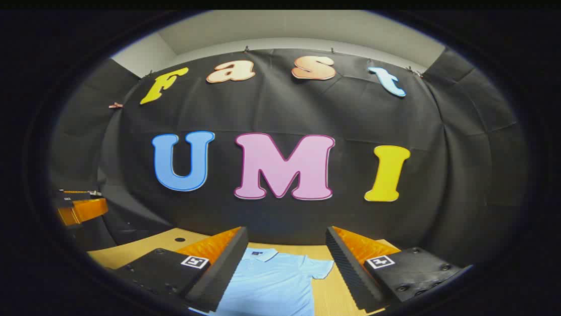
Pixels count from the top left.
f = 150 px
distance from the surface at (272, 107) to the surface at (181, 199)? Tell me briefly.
The 3D distance between the surface at (272, 107) and the surface at (181, 199) comes to 637 millimetres.
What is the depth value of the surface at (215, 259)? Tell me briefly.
Looking through the camera, the surface at (215, 259) is about 70 millimetres away.
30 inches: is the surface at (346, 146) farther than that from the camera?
Nope.
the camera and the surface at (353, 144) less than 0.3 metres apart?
Nope.
